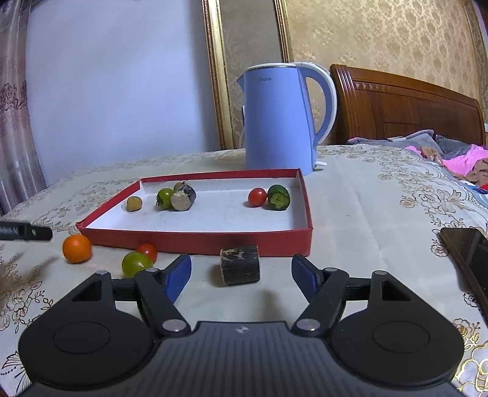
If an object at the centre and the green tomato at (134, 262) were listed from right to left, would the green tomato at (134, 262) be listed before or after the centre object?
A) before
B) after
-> B)
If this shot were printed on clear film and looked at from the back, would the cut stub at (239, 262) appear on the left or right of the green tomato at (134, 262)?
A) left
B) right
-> A)
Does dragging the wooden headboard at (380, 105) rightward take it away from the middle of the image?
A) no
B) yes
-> B)
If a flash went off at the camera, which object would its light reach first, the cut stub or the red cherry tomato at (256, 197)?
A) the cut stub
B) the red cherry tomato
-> A)
